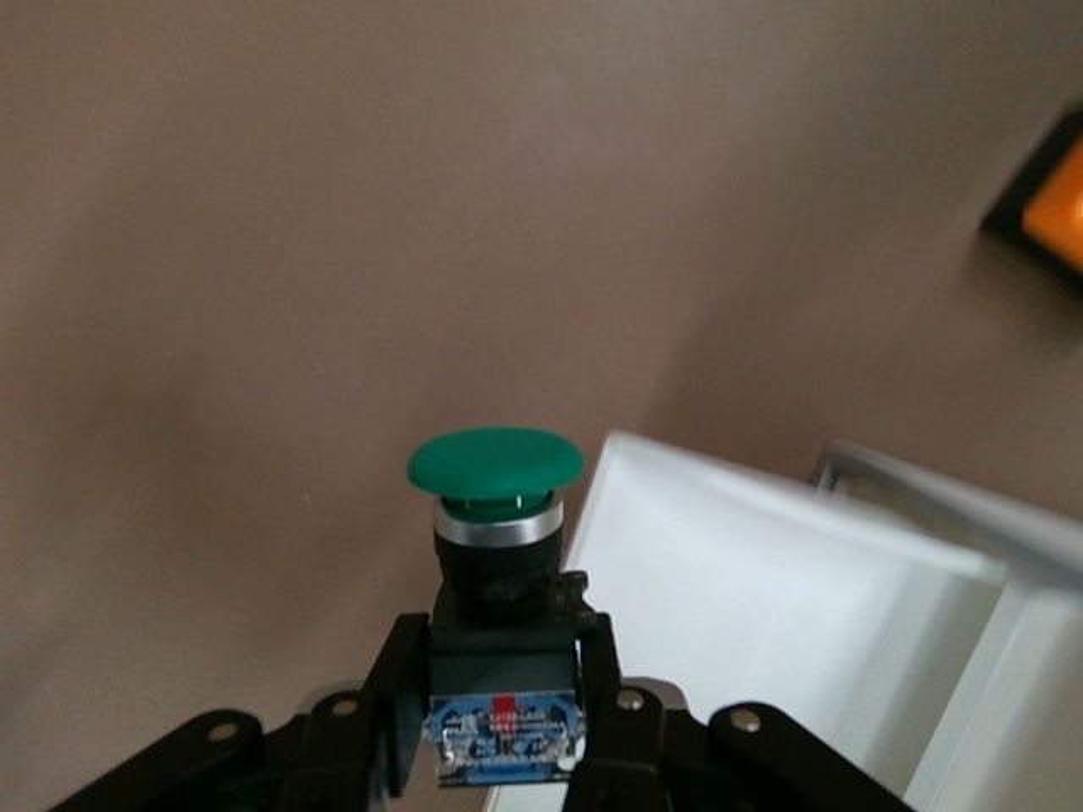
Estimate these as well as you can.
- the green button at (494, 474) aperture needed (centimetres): 3.7
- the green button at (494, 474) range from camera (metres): 0.135
